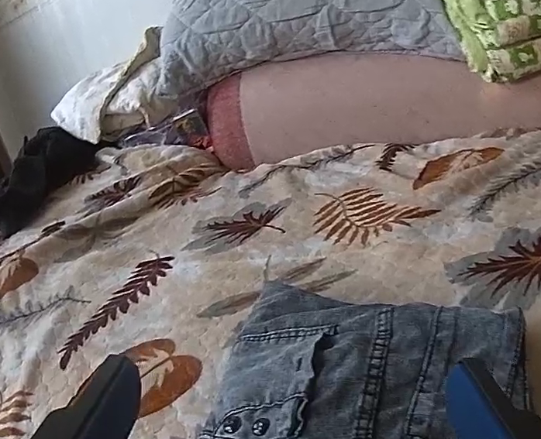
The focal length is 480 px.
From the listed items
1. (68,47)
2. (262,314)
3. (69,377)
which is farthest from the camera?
(68,47)

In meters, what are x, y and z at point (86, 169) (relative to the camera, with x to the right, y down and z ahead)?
(-0.420, -0.114, 1.028)

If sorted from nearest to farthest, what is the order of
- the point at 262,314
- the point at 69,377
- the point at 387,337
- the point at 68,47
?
1. the point at 387,337
2. the point at 262,314
3. the point at 69,377
4. the point at 68,47

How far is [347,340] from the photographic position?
13.49 inches

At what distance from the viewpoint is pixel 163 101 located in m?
0.937

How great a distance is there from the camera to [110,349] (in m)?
0.499

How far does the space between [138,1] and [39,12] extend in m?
0.359

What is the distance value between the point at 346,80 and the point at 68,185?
2.093 ft

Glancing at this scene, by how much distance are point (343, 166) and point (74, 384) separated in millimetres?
532

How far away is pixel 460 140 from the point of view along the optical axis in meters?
0.747

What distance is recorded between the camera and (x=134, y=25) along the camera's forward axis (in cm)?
116.3

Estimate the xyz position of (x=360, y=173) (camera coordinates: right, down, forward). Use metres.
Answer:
(0.140, -0.071, 0.730)

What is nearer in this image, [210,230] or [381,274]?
[381,274]

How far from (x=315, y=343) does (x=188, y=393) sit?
0.145m

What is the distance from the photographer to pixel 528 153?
643 millimetres

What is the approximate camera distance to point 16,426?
0.408 m

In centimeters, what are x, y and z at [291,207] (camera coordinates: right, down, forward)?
(3.1, -1.8, 69.0)

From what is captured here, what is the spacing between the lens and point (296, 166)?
82.3cm

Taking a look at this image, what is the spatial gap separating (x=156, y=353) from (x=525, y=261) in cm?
39.8

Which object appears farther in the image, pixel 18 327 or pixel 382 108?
pixel 382 108

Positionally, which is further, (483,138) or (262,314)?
(483,138)

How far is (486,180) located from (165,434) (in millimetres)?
512

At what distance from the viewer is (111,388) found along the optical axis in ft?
0.348
